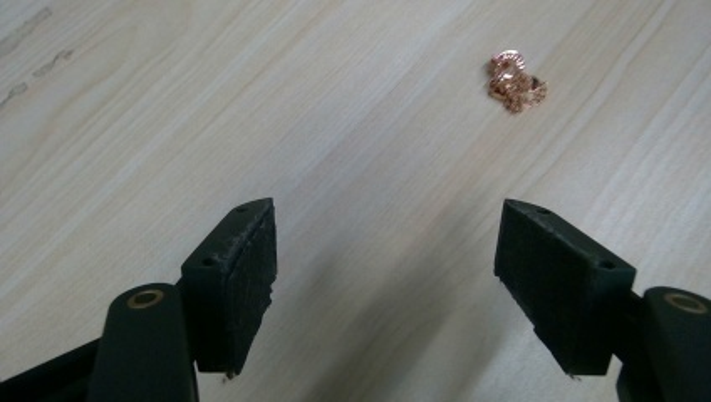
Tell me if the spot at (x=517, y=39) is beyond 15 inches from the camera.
No.
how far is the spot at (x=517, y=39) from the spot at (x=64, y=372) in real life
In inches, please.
6.9 inches.
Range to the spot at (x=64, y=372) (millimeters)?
58 millimeters.
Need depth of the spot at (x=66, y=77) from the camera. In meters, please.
0.153 meters.
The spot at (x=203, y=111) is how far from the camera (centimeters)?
14.7 centimeters.
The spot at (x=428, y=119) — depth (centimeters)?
14.3 centimeters.
